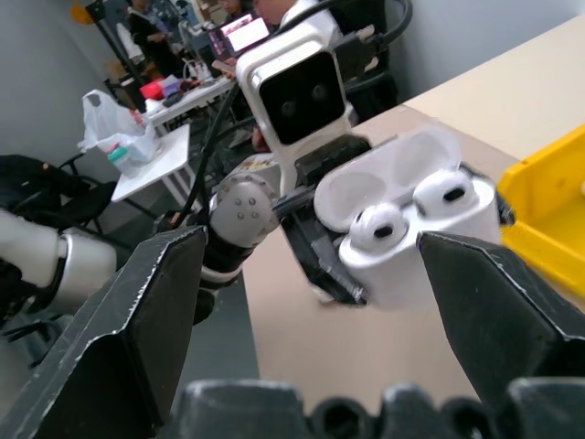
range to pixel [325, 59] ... 16.9 cm
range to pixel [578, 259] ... 26.2 cm
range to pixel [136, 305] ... 6.0 cm
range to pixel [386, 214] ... 11.4 cm
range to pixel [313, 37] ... 17.1 cm
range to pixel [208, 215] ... 30.0 cm
